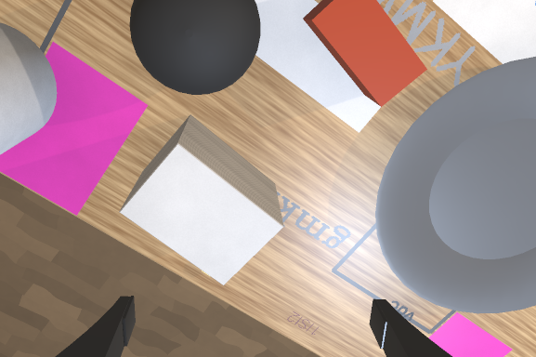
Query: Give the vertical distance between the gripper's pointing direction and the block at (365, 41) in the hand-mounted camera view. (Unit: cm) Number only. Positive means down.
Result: -10.6
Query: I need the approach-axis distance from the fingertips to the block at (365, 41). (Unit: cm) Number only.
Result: 8.0
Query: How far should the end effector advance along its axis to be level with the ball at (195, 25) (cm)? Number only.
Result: 4.7
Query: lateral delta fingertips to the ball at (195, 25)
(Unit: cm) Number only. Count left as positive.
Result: 2.5
